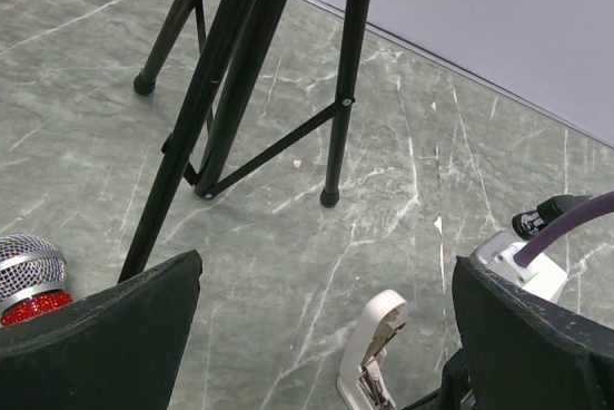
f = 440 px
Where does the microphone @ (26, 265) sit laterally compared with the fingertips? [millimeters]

Left: 192 millimeters

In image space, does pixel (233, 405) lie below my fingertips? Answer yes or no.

Yes

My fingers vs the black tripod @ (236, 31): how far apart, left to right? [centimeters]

Left: 4.3 centimeters

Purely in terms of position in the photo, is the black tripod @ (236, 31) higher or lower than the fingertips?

Higher

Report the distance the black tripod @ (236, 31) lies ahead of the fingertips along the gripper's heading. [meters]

~0.105 meters

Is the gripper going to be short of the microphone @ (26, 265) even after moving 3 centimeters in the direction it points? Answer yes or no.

Yes

